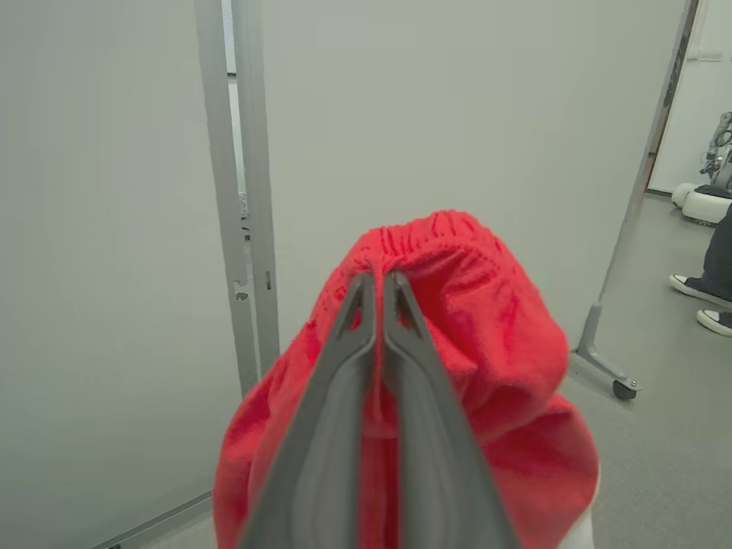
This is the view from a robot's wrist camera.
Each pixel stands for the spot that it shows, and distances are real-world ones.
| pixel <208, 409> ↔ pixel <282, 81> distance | 52.6 cm |
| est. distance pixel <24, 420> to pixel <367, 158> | 58.0 cm |
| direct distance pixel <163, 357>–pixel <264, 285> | 18.3 cm |
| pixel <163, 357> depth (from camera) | 55.8 cm |
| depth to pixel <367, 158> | 52.0 cm |
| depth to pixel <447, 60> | 53.6 cm |
